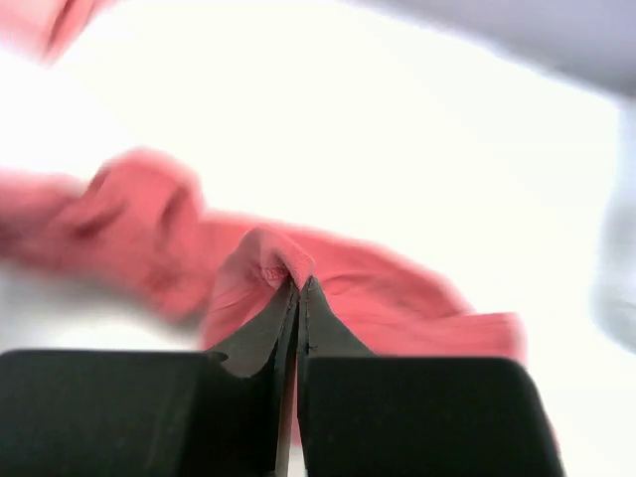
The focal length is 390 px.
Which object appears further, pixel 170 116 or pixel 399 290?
pixel 170 116

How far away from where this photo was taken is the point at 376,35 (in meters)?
0.540

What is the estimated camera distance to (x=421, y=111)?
1.634 feet

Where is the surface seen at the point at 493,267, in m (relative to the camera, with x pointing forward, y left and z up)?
(0.431, -0.195, -0.026)

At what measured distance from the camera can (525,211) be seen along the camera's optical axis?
0.460 meters

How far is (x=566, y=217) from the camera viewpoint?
0.462 m

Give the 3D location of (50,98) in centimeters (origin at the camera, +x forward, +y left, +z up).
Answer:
(46.0, 32.1, 17.4)

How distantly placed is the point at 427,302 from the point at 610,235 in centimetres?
25.0

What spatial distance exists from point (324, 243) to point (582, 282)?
29.5 cm

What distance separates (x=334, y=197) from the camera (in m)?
0.445

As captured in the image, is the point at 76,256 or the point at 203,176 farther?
the point at 203,176

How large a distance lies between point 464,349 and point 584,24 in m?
0.414

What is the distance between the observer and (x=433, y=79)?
51.9cm

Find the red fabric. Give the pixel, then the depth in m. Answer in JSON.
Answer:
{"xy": [397, 292], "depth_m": 0.403}

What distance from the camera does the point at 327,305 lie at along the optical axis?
0.113 metres

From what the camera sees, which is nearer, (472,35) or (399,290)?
(399,290)

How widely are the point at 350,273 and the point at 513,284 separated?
18.4 cm

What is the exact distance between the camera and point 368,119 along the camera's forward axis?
48.7 cm
